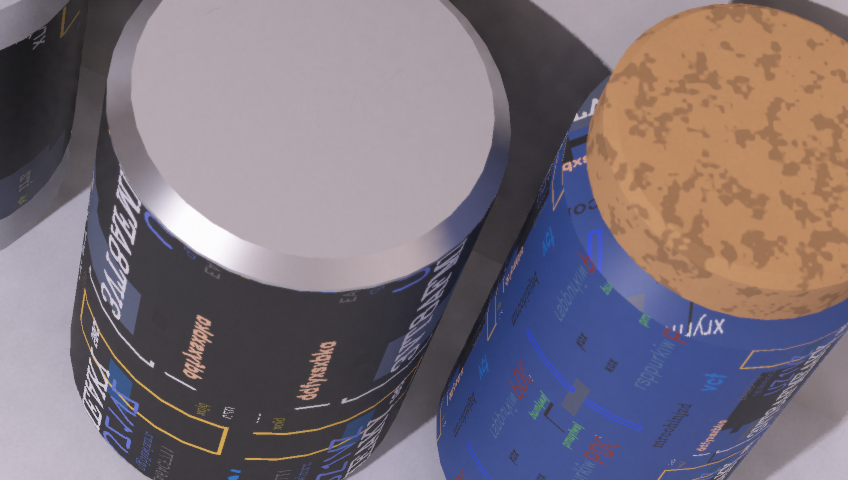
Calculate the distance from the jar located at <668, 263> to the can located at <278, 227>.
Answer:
2.7 inches.
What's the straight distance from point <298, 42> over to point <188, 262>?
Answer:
1.8 inches.
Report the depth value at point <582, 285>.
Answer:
16.1 inches.
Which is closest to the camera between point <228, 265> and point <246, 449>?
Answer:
Point <228, 265>.
